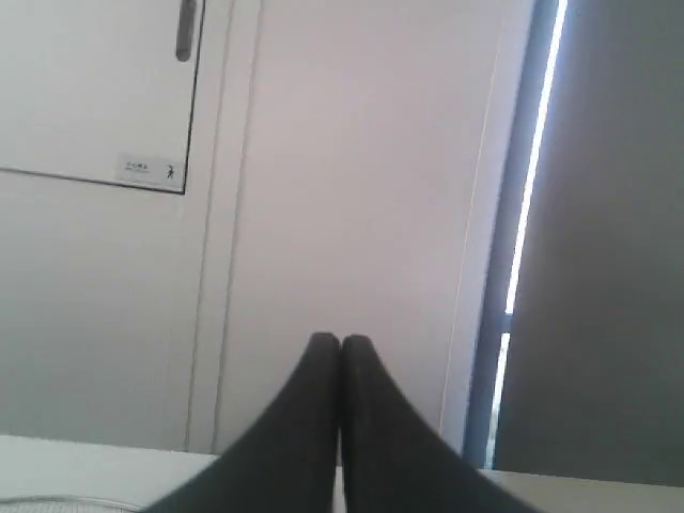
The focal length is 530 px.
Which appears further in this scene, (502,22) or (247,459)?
(502,22)

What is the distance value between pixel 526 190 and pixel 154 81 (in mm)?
759

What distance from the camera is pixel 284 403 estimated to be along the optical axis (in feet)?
0.281

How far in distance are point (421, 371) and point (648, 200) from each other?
528 mm

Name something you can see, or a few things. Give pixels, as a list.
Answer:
- window strip (527,204)

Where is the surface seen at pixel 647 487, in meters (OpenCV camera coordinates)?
(0.498, 0.413, 0.862)

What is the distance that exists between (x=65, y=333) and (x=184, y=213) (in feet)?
1.109

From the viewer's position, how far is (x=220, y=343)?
3.533ft

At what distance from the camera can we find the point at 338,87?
105.5cm

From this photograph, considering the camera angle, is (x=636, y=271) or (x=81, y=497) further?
(x=636, y=271)

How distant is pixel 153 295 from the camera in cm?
106.6

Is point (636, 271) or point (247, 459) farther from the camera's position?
point (636, 271)

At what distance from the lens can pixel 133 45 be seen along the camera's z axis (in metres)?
1.039

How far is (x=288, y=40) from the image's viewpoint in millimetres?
1049

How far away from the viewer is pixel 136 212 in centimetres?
105.6

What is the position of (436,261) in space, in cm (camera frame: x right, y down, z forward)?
(19.7, 5.6, 108.0)

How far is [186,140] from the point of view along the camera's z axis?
3.442ft

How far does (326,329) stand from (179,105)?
539 mm
